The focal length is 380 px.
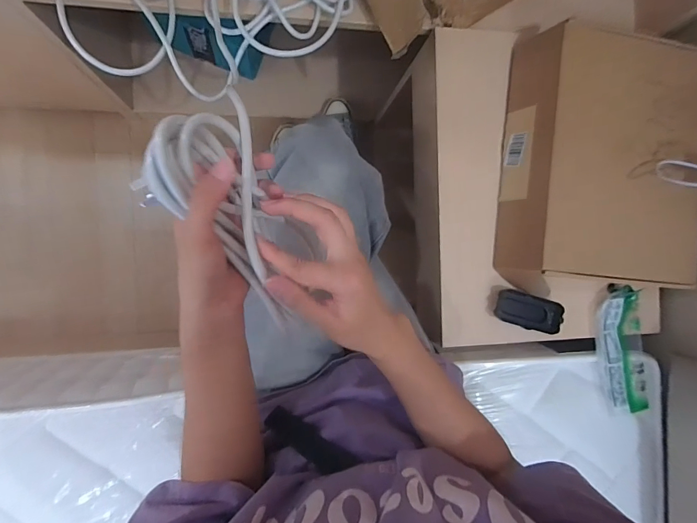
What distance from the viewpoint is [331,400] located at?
41.9 centimetres

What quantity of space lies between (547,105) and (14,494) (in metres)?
0.889

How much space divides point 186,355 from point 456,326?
0.412 m

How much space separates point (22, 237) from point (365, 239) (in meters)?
0.890

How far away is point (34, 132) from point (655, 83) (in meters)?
1.195

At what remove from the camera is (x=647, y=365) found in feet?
2.050

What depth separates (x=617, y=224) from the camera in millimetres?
582

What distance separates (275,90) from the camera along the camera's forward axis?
99.3 centimetres

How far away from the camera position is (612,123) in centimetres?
53.7

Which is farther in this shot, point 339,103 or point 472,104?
point 339,103

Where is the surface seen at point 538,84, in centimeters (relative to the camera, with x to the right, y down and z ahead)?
(27.5, -25.6, 55.4)

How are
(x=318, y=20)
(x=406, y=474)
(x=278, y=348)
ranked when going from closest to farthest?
(x=406, y=474), (x=278, y=348), (x=318, y=20)

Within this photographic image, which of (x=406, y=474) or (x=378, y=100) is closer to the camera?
(x=406, y=474)

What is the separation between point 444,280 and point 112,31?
33.86 inches

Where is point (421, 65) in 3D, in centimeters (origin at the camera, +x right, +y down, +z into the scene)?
(12.2, -32.7, 63.8)

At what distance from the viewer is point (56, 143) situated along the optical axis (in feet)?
2.920

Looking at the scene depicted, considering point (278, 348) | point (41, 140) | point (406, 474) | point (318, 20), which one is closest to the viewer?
point (406, 474)

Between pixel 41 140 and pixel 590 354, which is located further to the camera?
pixel 41 140

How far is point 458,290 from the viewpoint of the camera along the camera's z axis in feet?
1.966

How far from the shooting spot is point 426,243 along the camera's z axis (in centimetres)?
63.4

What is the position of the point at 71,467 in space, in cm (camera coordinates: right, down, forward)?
(-37.4, 27.8, 51.6)

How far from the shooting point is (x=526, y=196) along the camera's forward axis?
558 mm

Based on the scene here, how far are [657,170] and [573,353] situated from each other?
0.984 ft
